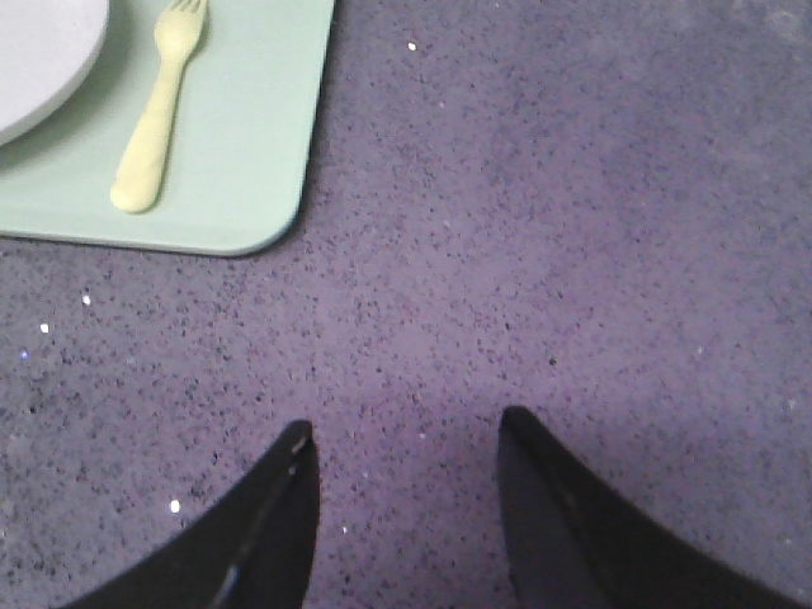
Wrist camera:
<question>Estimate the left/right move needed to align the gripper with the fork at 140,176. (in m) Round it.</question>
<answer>0.14 m left</answer>
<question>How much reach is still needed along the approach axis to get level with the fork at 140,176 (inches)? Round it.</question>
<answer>~9 in</answer>
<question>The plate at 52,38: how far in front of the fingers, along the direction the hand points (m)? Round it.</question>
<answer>~0.29 m</answer>
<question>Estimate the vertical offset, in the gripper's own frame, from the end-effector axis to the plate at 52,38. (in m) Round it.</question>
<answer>0.08 m up</answer>
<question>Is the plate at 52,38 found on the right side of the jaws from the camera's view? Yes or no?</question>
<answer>No</answer>
